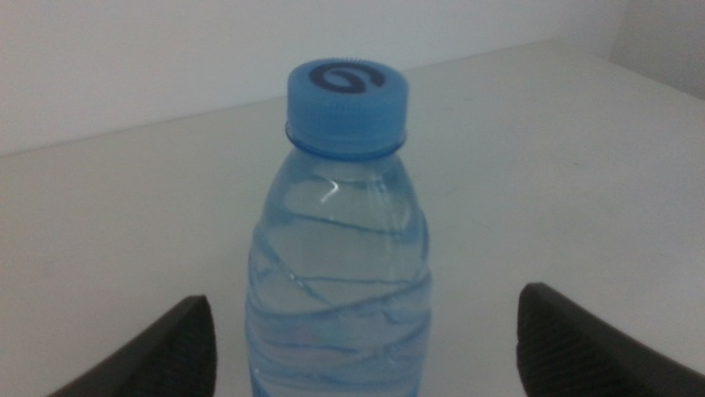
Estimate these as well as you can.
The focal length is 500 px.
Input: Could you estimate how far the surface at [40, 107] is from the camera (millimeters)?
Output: I'd estimate 373 millimeters.
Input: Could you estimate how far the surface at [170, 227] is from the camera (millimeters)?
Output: I'd estimate 341 millimeters.
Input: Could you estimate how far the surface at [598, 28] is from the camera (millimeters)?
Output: I'd estimate 691 millimeters.
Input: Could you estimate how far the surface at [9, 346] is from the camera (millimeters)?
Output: I'd estimate 256 millimeters.
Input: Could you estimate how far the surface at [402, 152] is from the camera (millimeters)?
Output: I'd estimate 437 millimeters.
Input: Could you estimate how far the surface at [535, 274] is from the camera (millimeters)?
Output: I'd estimate 316 millimeters.
